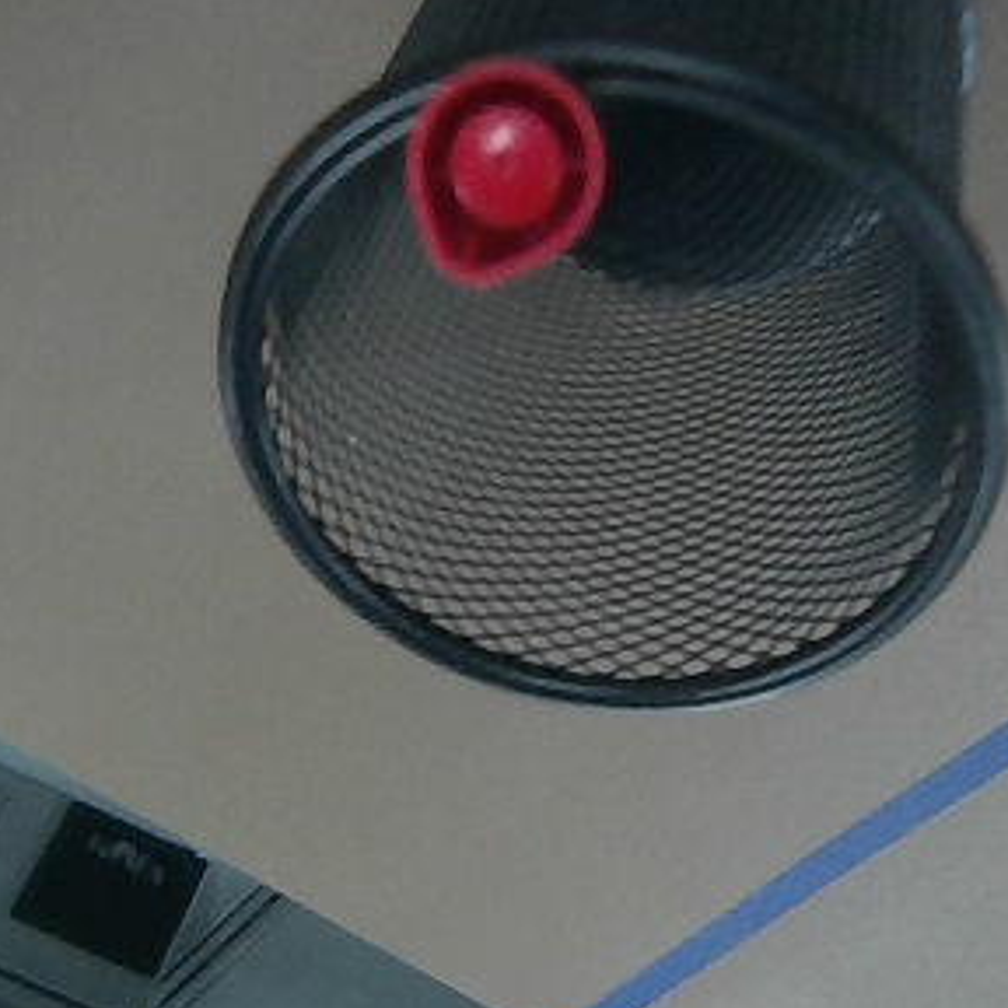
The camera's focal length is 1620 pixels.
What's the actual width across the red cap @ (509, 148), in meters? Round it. 0.02 m
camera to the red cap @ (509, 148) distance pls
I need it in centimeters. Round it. 16 cm
